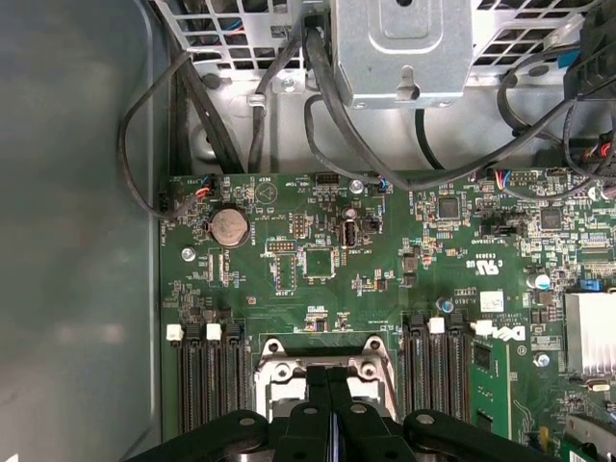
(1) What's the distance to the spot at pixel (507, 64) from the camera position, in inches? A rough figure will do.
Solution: 9
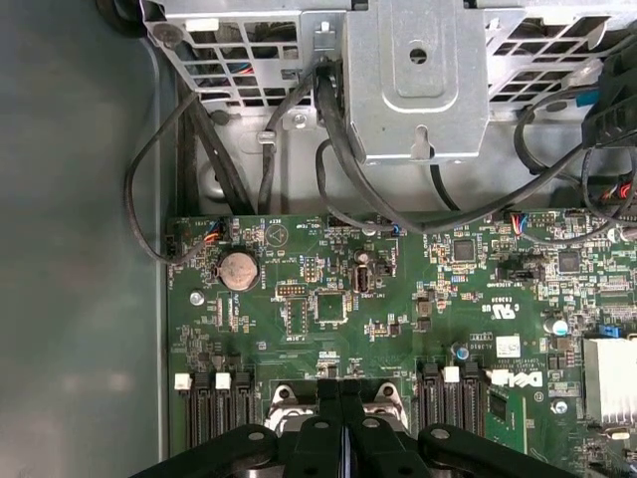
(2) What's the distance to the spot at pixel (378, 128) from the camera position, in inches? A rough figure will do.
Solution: 5
